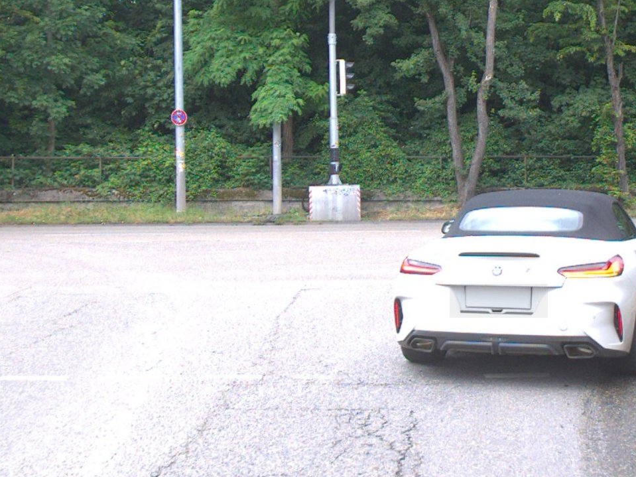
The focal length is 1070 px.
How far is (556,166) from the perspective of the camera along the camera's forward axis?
31.6 m

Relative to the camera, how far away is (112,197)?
31.5 m

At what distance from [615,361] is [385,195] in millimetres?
24202

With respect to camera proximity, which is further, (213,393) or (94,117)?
(94,117)

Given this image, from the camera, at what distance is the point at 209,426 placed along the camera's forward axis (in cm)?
660

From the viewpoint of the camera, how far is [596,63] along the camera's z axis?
108 ft

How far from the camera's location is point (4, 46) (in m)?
31.0

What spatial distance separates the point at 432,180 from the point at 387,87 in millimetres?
4330

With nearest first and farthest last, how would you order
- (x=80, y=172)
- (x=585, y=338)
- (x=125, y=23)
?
1. (x=585, y=338)
2. (x=80, y=172)
3. (x=125, y=23)

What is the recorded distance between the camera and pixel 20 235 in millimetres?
26274

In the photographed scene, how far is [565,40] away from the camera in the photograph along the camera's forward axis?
30.4 meters

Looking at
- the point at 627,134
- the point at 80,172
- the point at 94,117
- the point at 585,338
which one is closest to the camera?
the point at 585,338

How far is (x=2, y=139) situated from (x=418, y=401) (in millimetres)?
28078

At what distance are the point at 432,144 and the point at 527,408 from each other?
84.0 ft

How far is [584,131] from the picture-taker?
31.3 meters

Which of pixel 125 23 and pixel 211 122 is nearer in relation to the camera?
pixel 211 122

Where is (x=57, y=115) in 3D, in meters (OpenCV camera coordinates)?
(-7.42, -3.36, 31.21)

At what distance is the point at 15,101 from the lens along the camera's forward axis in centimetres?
3108

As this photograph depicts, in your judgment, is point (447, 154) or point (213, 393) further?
point (447, 154)

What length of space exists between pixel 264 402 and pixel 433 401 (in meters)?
1.13

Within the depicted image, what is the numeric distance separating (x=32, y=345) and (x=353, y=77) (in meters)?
21.5

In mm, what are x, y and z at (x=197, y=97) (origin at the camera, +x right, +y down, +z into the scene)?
(-3719, -4168, 33301)

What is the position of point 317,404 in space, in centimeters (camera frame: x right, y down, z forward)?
(0, 106, 729)
